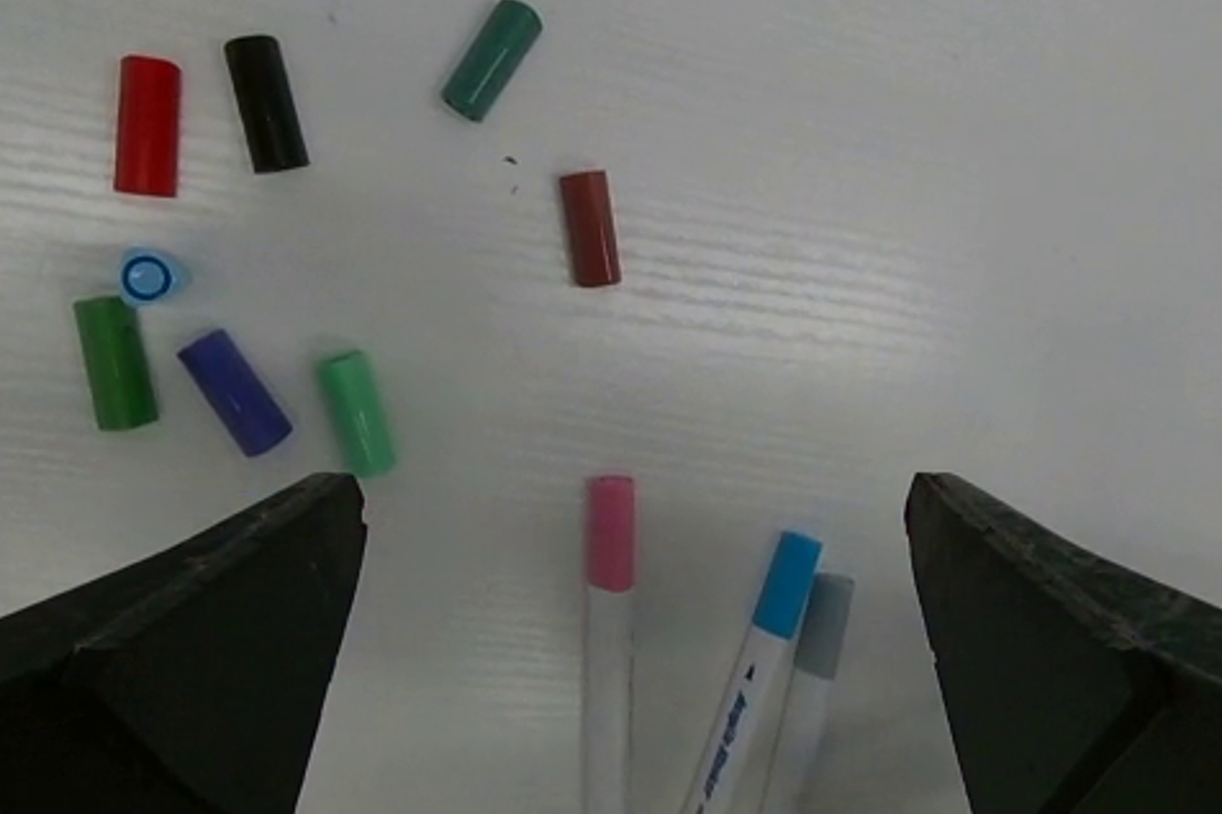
longest extent of the green cap at (109, 329):
0.03 m
viewer distance to the white pen at (794, 566):
0.30 m
estimated 3D distance, the white pen at (794, 566) to the green cap at (109, 329):
0.19 m
the green cap at (109, 329) distance to camera:
0.22 m
